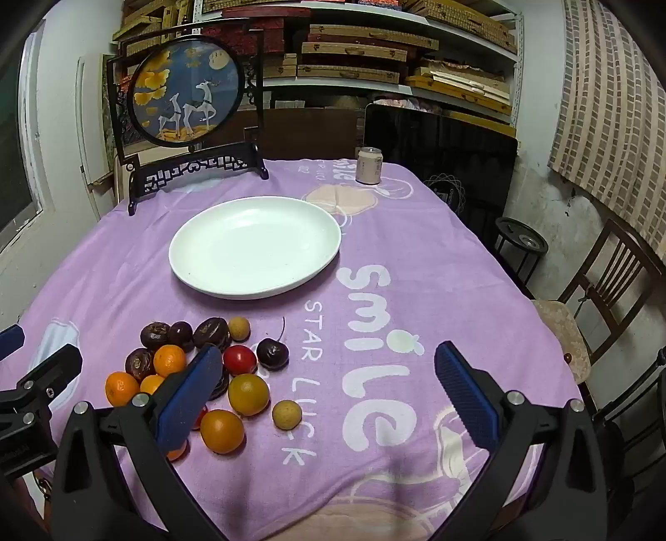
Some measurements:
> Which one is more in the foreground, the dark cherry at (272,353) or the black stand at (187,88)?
dark cherry
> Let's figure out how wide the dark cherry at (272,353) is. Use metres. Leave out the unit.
0.033
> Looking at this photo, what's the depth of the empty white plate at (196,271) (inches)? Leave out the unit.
12.8
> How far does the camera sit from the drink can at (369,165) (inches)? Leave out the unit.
23.5
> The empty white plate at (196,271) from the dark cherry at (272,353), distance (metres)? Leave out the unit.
0.183
